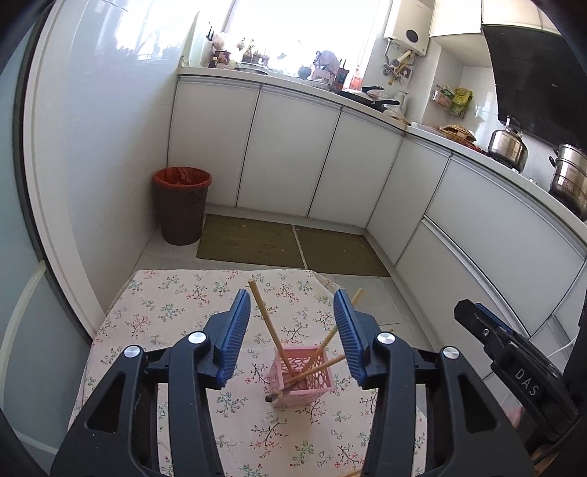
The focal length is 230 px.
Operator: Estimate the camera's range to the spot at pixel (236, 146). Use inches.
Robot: 40 inches
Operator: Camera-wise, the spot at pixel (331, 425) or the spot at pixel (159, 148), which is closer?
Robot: the spot at pixel (331, 425)
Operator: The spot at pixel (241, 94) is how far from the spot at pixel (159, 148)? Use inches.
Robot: 18 inches
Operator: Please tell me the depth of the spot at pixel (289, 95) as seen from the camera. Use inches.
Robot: 35 inches
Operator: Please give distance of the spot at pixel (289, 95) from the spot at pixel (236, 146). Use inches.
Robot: 14 inches
